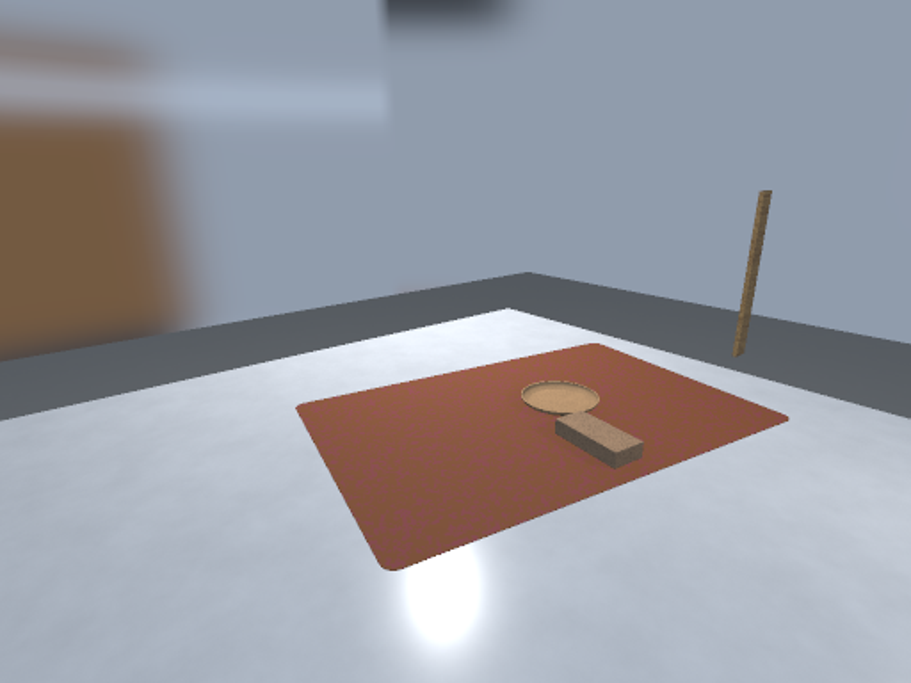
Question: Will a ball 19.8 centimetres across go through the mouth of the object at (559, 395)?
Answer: no

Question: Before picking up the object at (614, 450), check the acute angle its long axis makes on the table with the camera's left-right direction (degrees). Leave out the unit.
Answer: 59

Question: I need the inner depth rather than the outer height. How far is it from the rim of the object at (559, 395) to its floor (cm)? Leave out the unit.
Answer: 1.1

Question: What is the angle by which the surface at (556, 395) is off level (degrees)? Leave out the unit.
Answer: 2

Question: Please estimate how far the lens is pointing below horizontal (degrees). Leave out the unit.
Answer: 18

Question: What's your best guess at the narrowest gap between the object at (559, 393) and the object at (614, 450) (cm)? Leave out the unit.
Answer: 1.6

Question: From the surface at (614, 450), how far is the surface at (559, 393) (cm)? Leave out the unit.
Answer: 23.4

